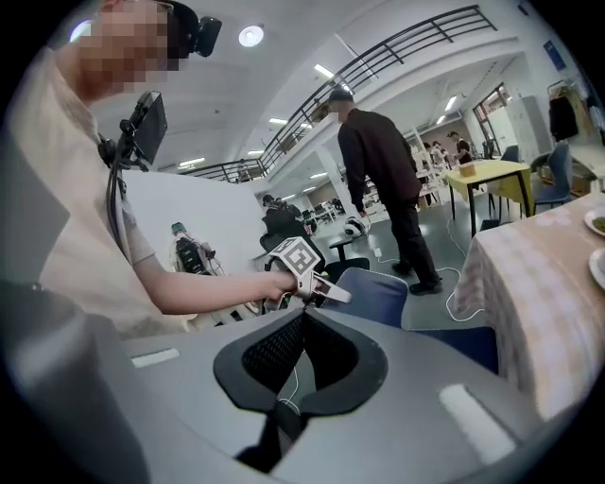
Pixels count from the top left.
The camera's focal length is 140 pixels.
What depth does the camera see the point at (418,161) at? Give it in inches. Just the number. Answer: 89.6
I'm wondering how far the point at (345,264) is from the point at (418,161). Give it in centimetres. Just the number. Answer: 288.9
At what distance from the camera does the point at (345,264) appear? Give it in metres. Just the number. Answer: 1.274
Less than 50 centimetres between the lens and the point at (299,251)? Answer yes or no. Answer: yes
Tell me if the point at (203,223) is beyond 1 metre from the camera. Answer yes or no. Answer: yes
